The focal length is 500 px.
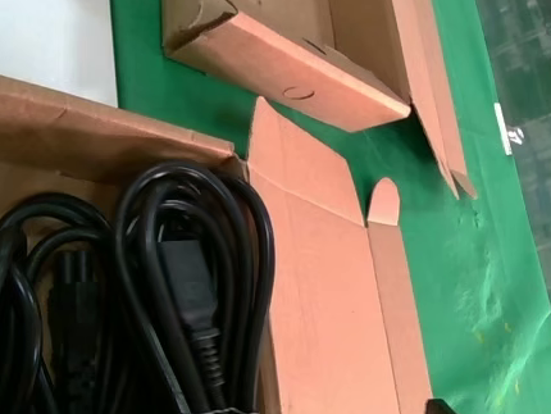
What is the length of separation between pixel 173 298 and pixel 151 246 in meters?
0.020

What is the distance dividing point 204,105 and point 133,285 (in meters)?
0.142

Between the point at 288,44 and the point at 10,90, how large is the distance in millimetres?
149

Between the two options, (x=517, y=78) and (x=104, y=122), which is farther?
(x=517, y=78)

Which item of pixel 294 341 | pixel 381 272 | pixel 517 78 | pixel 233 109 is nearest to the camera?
pixel 294 341

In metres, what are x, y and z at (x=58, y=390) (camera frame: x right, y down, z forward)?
(-0.079, 0.067, 0.180)

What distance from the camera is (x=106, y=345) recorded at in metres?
0.191

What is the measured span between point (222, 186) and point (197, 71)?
0.366 ft

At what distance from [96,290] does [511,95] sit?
11.297 ft

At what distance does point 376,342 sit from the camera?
0.319 metres

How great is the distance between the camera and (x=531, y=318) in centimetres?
55.4

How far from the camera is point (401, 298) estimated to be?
0.371 metres

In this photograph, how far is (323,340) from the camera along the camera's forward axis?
25.8 centimetres

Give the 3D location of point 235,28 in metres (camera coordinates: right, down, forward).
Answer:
(-0.020, -0.087, 0.247)

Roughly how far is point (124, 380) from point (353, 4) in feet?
1.117

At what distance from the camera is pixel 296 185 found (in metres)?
0.280

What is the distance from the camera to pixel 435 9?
0.612 meters

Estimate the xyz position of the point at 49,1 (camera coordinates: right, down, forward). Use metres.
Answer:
(-0.107, -0.097, 0.240)

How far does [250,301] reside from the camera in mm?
195

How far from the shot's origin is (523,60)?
140.96 inches

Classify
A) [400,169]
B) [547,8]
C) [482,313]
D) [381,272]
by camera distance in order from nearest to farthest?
[381,272] → [400,169] → [482,313] → [547,8]

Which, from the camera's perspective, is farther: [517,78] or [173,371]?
[517,78]

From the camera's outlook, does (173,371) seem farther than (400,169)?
No
